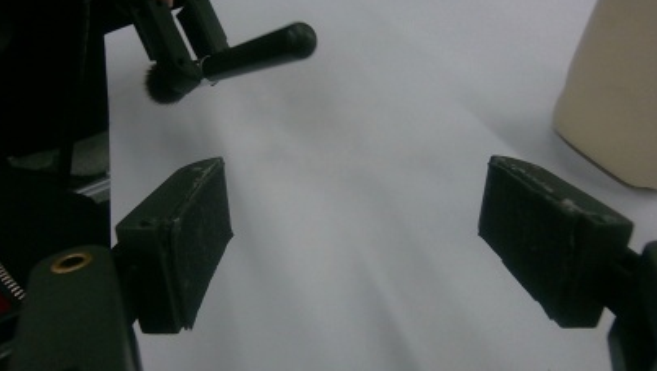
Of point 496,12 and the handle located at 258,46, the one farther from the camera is point 496,12.
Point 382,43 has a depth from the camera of 34.3 centimetres.
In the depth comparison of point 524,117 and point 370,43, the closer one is point 524,117.
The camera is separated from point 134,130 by 31.5 centimetres.
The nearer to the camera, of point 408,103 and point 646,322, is point 646,322.
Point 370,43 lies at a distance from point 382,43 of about 1.1 centimetres.
